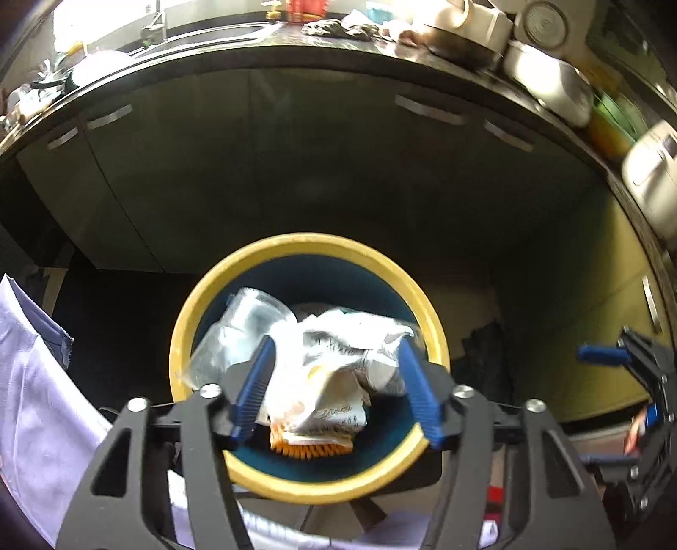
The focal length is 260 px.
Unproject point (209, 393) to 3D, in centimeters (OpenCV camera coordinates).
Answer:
(-4.1, 3.7, 7.0)

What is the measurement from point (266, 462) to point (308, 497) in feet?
0.165

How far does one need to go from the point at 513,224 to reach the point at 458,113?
0.420 metres

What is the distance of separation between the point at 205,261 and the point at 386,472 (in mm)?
793

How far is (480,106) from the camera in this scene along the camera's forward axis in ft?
1.074

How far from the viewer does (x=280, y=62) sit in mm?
278

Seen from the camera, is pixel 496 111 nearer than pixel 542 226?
Yes

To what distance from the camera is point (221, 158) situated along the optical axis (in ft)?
1.414

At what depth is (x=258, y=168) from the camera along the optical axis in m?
0.464

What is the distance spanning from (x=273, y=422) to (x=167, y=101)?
492 millimetres

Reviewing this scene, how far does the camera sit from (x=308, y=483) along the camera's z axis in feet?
0.485

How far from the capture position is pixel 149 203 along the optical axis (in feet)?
1.665

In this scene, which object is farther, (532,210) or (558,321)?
(558,321)

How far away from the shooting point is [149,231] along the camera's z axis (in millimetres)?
604

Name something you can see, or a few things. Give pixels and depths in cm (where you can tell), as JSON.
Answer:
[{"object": "clear cup", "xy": [237, 334]}, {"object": "yellow-rimmed blue bin", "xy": [305, 241], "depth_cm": 23.9}, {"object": "silver snack wrapper", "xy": [330, 381], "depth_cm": 16.0}]

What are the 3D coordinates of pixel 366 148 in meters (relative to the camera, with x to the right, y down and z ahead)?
(0.055, -0.236, 0.434)

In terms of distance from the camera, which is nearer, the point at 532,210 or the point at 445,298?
the point at 532,210

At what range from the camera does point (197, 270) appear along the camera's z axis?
2.678 feet
